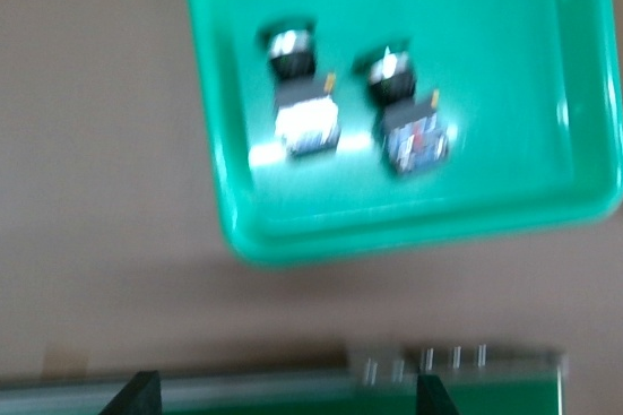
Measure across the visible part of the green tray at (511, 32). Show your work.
True size ≈ 25.3 cm
Opposite edges: (206, 111), (618, 71)
Apparent size = sqrt((618 - 206)^2 + (111 - 71)^2) = 414 px
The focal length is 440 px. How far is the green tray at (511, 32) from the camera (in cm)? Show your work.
Depth = focal length * true size / apparent size = 440 * 25.3 / 414 = 26.9 cm
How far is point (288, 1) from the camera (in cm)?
28.4
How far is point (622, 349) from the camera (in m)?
0.297
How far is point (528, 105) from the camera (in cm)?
28.8
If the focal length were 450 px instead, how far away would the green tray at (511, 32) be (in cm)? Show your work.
Depth = focal length * true size / apparent size = 450 * 25.3 / 414 = 27.5 cm
